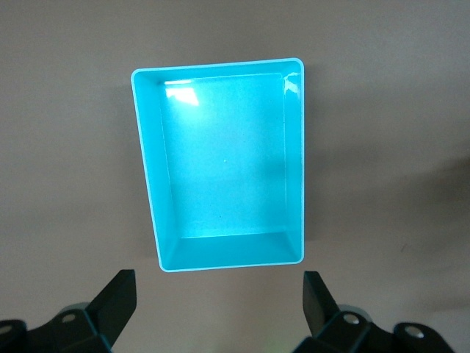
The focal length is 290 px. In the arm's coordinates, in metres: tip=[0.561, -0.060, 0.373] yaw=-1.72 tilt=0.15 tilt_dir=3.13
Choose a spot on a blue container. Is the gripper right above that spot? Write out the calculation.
Blue container: at (228, 162)
Where the gripper would land: (227, 166)
Gap right in the picture ≈ 0.002 m
Gap up in the picture ≈ 0.006 m
Picture right, in the arm's axes = (cos(yaw), sin(yaw)) = (cos(-1.72), sin(-1.72)) = (-0.149, -0.989)
Picture up, in the arm's axes = (-sin(yaw), cos(yaw)) = (0.989, -0.149)
Move = gap right × picture right + gap up × picture up = 0.002 × (-0.149, -0.989) + 0.006 × (0.989, -0.149) = (0.006, -0.003) m
New position = tip + move = (0.561, -0.060) + (0.006, -0.003) = (0.567, -0.063) m
Length of the move = √(0.006² + (-0.003)²) = 0.007 m
Lined up (within 0.02 m)? 0.007 < 0.02, so yes
